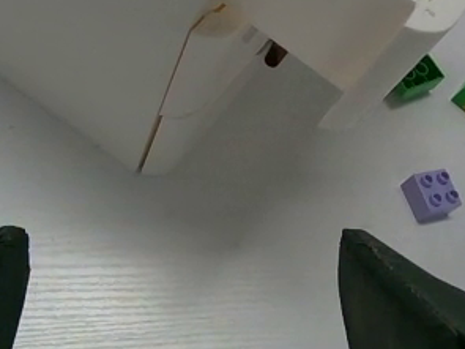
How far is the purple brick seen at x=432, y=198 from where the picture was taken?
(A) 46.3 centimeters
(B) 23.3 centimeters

A

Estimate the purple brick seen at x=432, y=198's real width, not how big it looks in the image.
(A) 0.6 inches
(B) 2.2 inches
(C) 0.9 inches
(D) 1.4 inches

D

